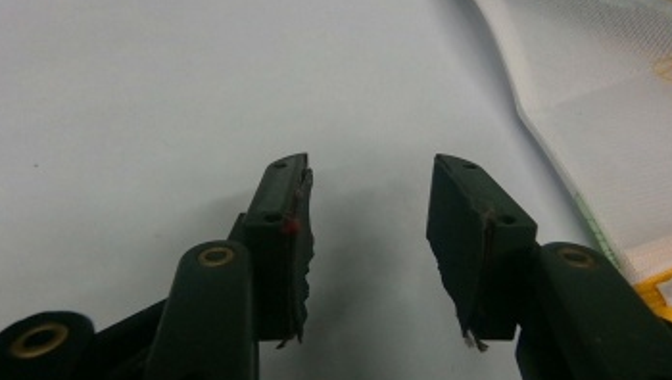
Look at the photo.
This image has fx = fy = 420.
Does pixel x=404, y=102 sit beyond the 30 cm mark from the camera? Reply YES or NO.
NO
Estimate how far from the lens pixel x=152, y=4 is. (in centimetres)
16.9 cm
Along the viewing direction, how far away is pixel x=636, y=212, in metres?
0.134 m
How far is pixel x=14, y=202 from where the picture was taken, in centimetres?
13.1 cm
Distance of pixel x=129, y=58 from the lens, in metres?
0.157 m
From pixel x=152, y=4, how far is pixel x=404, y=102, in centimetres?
11.2 cm
